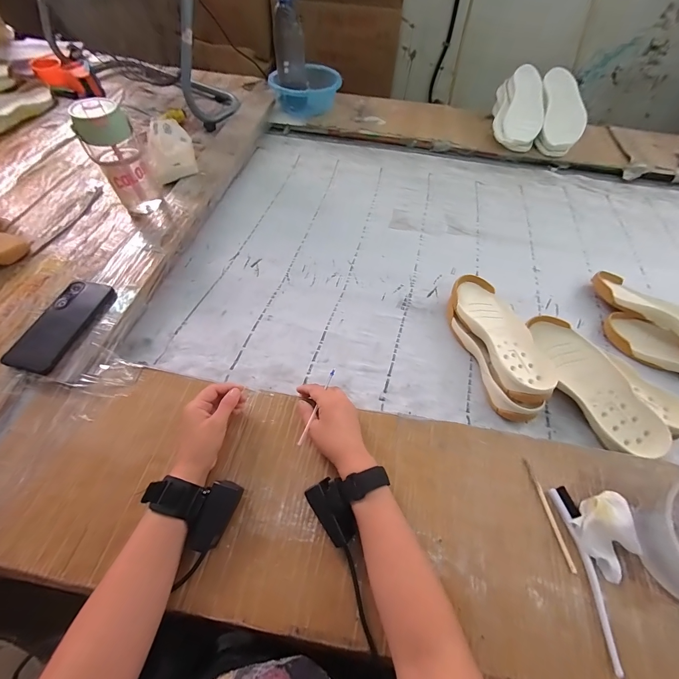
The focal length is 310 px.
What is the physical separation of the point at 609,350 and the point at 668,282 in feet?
0.895

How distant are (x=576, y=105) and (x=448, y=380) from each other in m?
0.942

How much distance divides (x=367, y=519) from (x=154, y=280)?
0.549 meters

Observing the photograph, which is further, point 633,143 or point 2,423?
point 633,143

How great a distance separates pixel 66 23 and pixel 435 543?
1.546 meters

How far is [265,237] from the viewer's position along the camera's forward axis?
0.710 meters

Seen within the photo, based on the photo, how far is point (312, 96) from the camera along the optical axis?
37.72 inches

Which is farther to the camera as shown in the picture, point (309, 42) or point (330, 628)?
point (309, 42)

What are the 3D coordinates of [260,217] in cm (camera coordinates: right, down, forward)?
(-19.3, -29.8, 74.7)

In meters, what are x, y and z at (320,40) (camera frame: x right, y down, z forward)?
(-0.100, -1.547, 1.589)

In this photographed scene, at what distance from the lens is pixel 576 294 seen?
0.642 metres

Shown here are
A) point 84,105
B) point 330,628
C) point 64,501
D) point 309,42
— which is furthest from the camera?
point 309,42

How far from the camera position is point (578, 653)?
0.315 metres

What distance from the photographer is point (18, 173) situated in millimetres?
726

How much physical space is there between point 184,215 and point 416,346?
544 mm

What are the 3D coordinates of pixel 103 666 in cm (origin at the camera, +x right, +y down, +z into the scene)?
(-19.8, 27.5, 25.8)

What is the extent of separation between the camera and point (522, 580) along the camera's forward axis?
1.131ft

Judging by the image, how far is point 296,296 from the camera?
2.014ft

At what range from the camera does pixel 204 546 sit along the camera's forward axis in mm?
341

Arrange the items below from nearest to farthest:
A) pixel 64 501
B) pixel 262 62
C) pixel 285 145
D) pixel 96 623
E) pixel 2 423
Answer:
pixel 96 623 → pixel 64 501 → pixel 2 423 → pixel 285 145 → pixel 262 62

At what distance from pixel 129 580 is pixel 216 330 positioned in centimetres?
36.5

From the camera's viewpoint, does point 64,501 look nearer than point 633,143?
Yes

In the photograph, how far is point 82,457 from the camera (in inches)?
15.93
